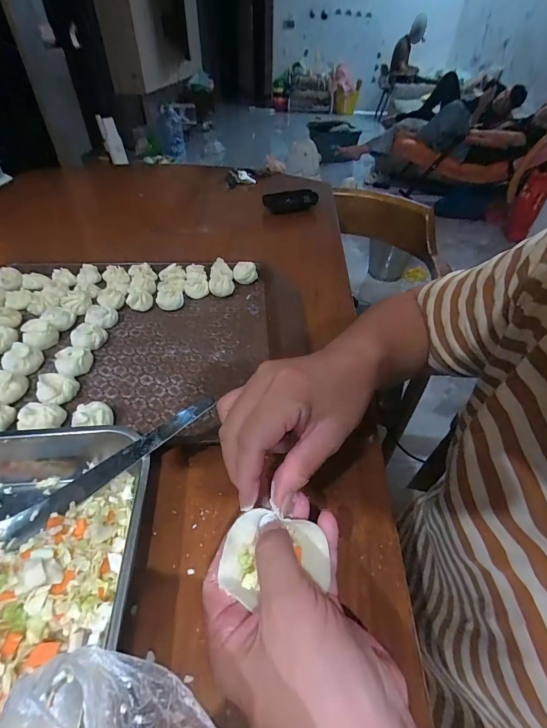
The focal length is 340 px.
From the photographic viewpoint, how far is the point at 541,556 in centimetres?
18.7

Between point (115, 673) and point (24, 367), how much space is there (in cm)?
30.6

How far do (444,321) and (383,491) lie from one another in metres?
0.171

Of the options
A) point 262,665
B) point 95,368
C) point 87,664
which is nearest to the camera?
point 87,664

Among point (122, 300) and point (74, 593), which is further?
point (122, 300)

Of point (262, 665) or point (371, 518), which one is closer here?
point (262, 665)

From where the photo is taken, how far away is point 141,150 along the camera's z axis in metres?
0.418

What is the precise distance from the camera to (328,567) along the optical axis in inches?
7.91

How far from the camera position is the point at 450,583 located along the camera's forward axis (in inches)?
10.71

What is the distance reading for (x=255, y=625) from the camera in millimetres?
164

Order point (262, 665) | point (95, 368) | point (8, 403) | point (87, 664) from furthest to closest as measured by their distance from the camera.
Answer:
point (95, 368), point (8, 403), point (262, 665), point (87, 664)

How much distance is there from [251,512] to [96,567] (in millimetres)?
105

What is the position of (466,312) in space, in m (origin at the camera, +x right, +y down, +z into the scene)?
(0.172, -0.046, 0.304)

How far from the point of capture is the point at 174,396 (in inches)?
12.91

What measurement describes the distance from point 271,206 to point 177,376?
49.3 cm

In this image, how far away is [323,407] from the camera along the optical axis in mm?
206

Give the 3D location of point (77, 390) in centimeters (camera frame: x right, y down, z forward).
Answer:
(-18.4, 2.5, 32.2)

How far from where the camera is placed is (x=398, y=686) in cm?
15.1

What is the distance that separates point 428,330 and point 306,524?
0.231 meters

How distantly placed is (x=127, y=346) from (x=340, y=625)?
323 mm

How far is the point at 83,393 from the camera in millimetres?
328

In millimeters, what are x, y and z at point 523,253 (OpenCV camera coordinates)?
(189, -84, 259)

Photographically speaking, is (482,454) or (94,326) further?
(94,326)
